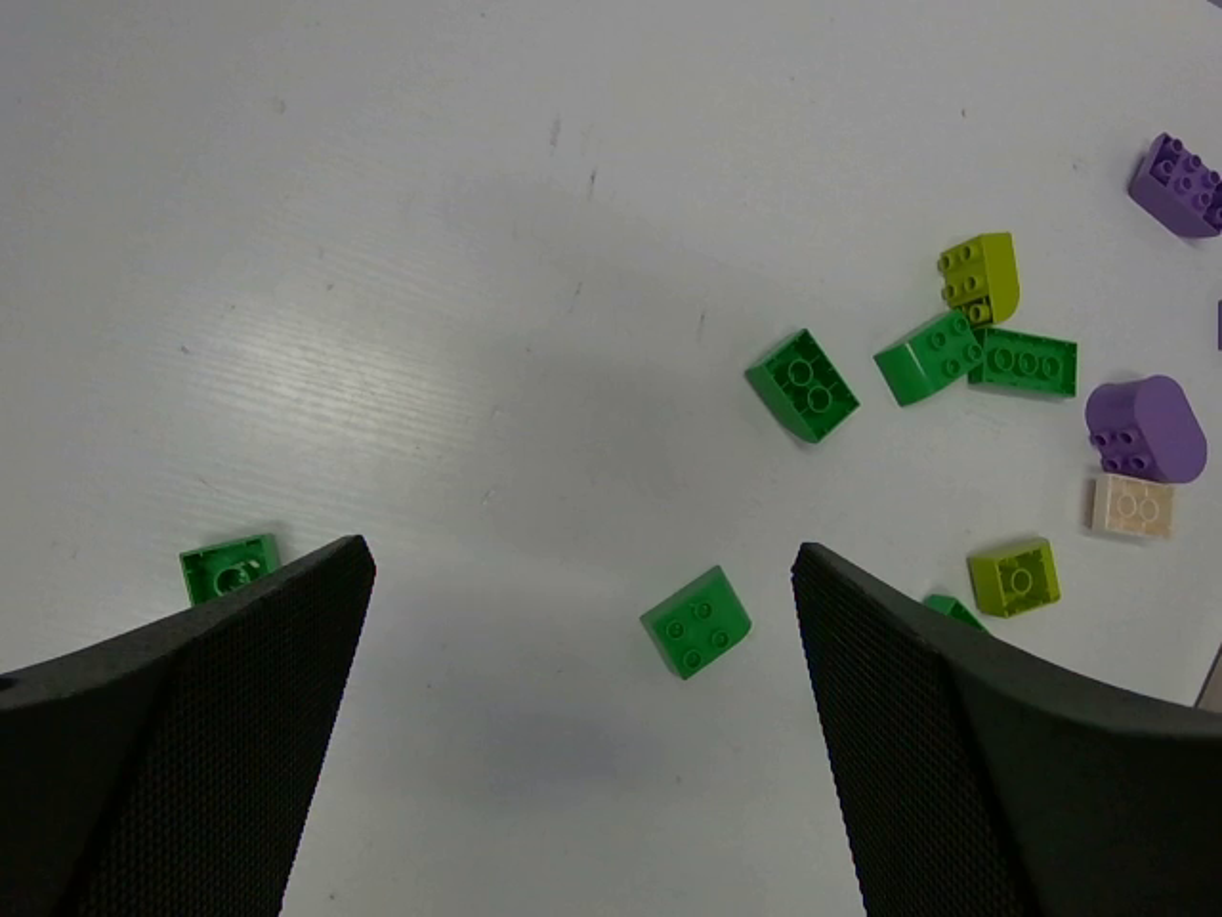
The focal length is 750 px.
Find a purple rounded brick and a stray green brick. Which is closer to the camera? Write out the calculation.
Purple rounded brick: at (1148, 434), depth ≈ 40.2 cm
Stray green brick: at (694, 629), depth ≈ 34.3 cm
Compare the depths: 34.3 < 40.2
Closer: stray green brick
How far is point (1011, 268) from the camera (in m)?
0.383
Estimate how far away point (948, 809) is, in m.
0.083
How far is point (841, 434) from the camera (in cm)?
38.6
